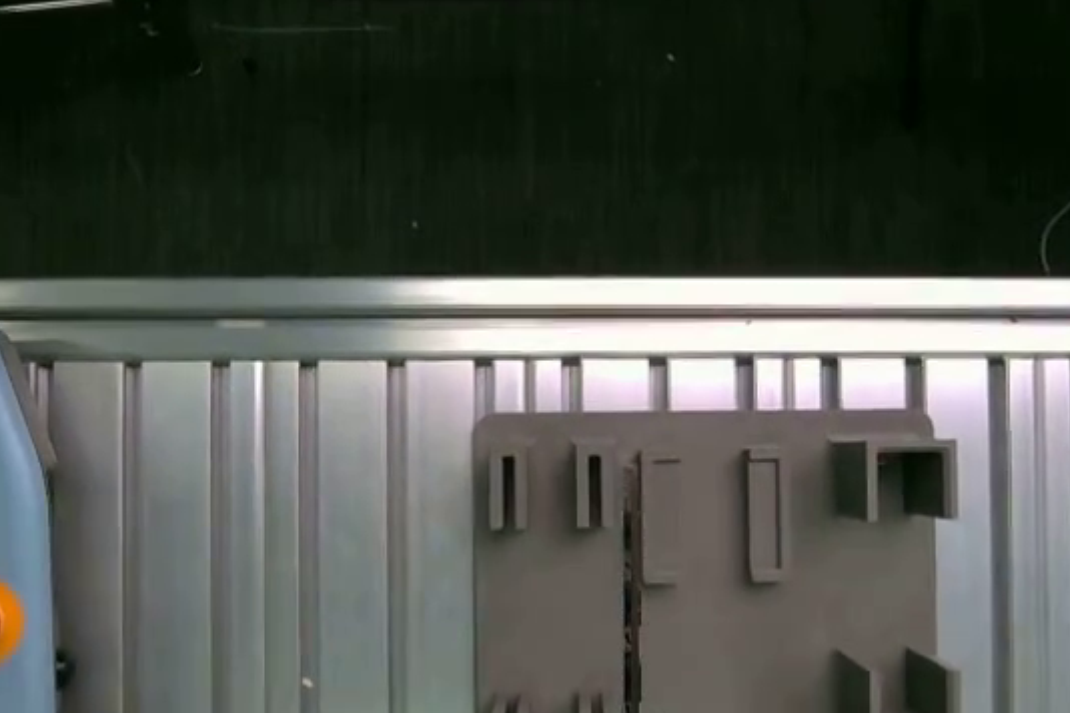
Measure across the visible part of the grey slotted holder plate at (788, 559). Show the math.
Real size ≈ 20.6 cm
Edges: (478, 632), (934, 627)
Size in the image = √((934 - 478)² + (632 - 627)²) = 456 px
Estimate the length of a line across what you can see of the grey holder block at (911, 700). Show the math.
Real size ≈ 4.9 cm
Edges: (836, 700), (958, 700)
Size in the image = 958 - 836 = 122 px
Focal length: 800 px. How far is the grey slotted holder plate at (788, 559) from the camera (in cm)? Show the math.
Depth = focal length × real size / size in the image = 800 × 20.6 / 456 = 36.1 cm
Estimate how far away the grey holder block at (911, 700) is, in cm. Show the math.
Depth = focal length × real size / size in the image = 800 × 4.9 / 122 = 32.1 cm
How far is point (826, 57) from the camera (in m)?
1.188
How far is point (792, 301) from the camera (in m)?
0.364
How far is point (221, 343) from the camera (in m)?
0.355
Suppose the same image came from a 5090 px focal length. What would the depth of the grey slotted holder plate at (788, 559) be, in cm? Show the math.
Depth = focal length × real size / size in the image = 5090 × 20.6 / 456 = 229.9 cm
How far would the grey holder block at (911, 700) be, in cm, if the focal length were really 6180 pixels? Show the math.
Depth = focal length × real size / size in the image = 6180 × 4.9 / 122 = 248.2 cm
